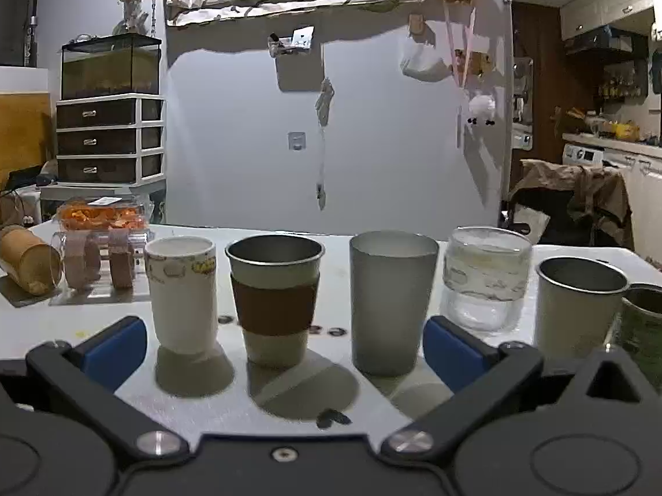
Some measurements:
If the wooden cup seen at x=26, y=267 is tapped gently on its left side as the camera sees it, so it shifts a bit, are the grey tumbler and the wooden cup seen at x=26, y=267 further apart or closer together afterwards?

Closer together

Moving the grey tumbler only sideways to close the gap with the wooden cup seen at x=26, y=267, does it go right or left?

Left

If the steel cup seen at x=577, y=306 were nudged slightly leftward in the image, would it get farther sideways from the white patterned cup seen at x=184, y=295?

No

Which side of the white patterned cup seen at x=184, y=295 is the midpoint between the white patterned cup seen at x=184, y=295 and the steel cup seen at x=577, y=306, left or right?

Right

